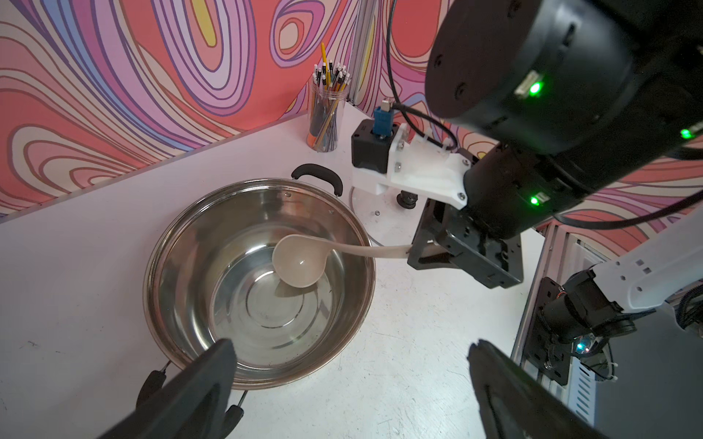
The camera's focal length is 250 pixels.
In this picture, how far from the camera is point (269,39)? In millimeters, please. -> The depth is 576 millimeters.
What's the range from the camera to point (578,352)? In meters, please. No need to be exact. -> I'd say 0.42 meters.
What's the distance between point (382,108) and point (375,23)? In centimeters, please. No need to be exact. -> Looks like 73 centimeters.
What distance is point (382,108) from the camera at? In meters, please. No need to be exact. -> 0.17 meters or so.
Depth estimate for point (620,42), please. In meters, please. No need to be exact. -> I'd estimate 0.09 meters.
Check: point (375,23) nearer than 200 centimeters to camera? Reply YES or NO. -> YES
